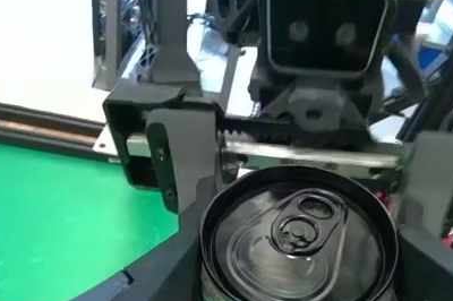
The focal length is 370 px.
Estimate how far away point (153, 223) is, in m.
0.47
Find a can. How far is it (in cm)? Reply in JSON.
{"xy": [301, 271], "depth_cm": 9.6}
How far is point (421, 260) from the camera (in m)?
0.09
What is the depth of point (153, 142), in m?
0.17
